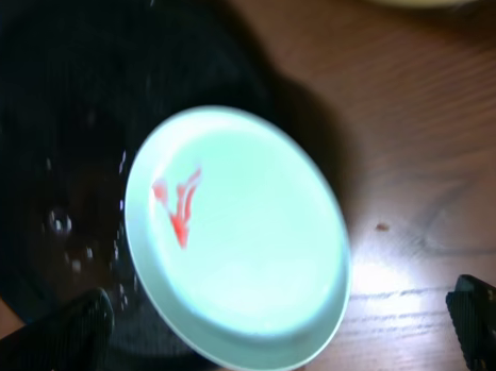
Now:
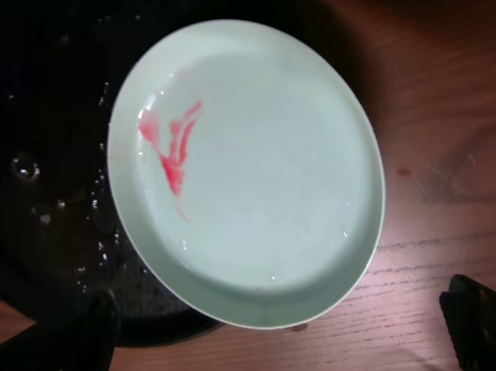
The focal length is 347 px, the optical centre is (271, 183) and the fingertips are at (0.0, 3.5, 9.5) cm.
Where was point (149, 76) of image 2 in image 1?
[159, 147]
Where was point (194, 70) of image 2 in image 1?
[196, 144]
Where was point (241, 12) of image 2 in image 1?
[229, 98]
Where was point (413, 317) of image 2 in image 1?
[403, 363]
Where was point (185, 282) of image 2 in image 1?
[192, 325]
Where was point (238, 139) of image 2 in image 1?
[233, 202]
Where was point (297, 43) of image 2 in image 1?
[272, 128]
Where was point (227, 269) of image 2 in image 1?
[227, 314]
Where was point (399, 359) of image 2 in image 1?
out of view
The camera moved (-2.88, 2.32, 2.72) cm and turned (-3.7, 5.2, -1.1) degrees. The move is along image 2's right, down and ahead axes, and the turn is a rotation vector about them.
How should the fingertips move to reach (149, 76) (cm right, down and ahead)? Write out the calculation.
Match in image 1: (159, 147)
Lens distortion: small
With the camera's turn undone = (159, 147) rotated by (3.7, -5.2, 1.1) degrees = (123, 120)
Shift in y = 120 - 76 = 44 px
Pixels from centre = 120 - 183 = -63 px
Depth = (focal length · move down - pixels from centre · move ahead) / shift = (347 · 2.32 - (-63) · 2.72) / 44 = (805.04 - (-171.36)) / 44 = 976.4 / 44 = 22.2 cm
Right of the camera ≈ -7.9 cm
Down from the camera ≈ -7.0 cm
From the fingertips = (right, down, depth) - fingertips = (-7.9, -7.0, 22.2) - (0.0, 3.5, 9.5) = (-7.9, -10.5, 12.7) cm
Is that point where the fingertips would close? no
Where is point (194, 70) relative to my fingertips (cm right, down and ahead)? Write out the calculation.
Match in image 1: (196, 144)
Lens distortion: small
With the camera's turn undone = (196, 144) rotated by (3.7, -5.2, 1.1) degrees = (162, 118)
Shift in y = 118 - 70 = 48 px
Pixels from centre = 118 - 183 = -65 px
Depth = (focal length · move down - pixels from centre · move ahead) / shift = (347 · 2.32 - (-65) · 2.72) / 48 = (805.04 - (-176.8)) / 48 = 981.84 / 48 = 20.5 cm
Right of the camera = (x - centre x) · depth / focal length = (194 - 271) · 20.5 / 347 = -4.5 cm
Down from the camera = (y - centre y) · depth / focal length = (70 - 183) · 20.5 / 347 = -6.7 cm
From the fingertips = (right, down, depth) - fingertips = (-4.5, -6.7, 20.5) - (0.0, 3.5, 9.5) = (-4.5, -10.2, 11.0) cm
Is that point where the fingertips would close? no
